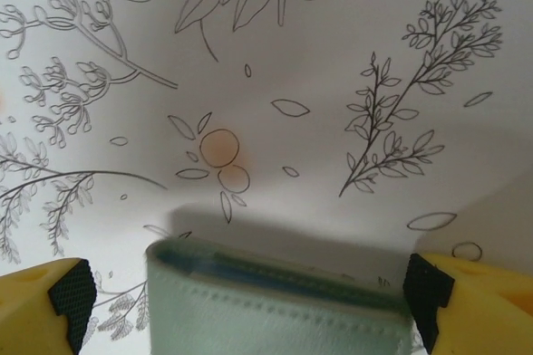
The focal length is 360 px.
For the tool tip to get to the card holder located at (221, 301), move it 0.3 in to the left, 0.5 in down and 0.1 in forward.
